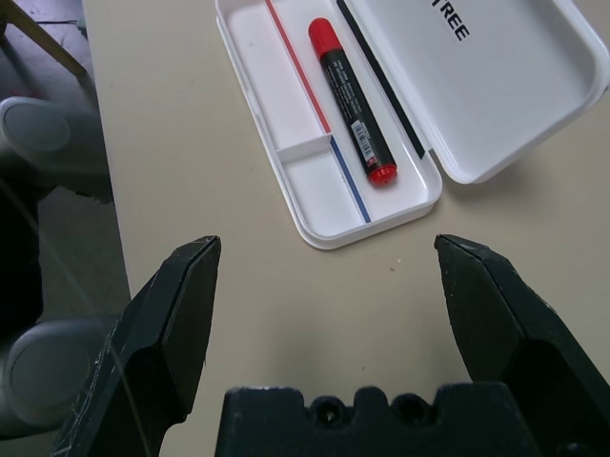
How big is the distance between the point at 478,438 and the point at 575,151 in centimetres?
25.0

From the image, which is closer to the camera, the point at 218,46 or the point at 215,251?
the point at 215,251

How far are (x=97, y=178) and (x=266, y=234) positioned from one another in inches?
11.73

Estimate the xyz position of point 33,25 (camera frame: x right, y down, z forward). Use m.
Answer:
(-0.850, -0.650, 1.188)

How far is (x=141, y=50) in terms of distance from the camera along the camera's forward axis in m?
0.259

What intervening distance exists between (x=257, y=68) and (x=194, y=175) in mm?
86

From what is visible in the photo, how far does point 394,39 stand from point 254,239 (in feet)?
0.506

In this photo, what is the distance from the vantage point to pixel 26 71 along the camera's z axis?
4.183ft

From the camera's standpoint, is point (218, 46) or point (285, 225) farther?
point (218, 46)

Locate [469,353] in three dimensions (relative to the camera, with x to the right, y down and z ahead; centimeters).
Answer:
(4.4, 3.3, 9.7)

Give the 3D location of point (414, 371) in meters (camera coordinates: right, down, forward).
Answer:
(0.059, 0.075, 0.195)

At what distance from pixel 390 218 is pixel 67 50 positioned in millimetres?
1533

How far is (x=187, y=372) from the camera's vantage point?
0.298 ft

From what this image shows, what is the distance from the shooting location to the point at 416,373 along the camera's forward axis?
0.639 feet

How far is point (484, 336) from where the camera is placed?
0.090 metres

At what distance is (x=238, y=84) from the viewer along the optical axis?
0.252 metres

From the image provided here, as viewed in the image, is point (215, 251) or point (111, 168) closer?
point (215, 251)

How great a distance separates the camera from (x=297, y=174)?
8.97 inches

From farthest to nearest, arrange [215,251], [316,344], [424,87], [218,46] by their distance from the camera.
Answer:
[218,46]
[424,87]
[316,344]
[215,251]

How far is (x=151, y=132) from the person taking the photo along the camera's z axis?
0.239m

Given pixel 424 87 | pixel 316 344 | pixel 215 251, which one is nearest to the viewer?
pixel 215 251

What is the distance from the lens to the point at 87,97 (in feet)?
4.059

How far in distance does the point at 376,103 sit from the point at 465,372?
0.542 ft
